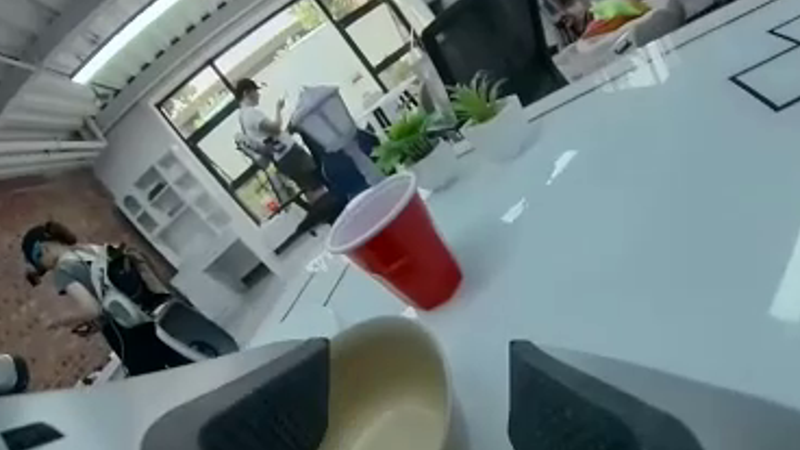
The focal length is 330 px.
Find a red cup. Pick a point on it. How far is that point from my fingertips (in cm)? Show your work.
Where the fingertips would meet: at (388, 340), depth ≈ 10.7 cm
Red cup: at (388, 233), depth ≈ 18.7 cm
Forward = object depth - fingertip depth = 18.7 - 10.7 = 8.0 cm
Right of the fingertips ≈ -0.5 cm
Down from the fingertips ≈ -2.6 cm
Distance = sqrt(forward^2 + right^2 + down^2) = sqrt(8.0^2 + (-0.5)^2 + (-2.6)^2) = 8.4 cm
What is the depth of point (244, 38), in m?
3.82
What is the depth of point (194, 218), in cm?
355.2
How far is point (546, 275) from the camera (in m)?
0.18
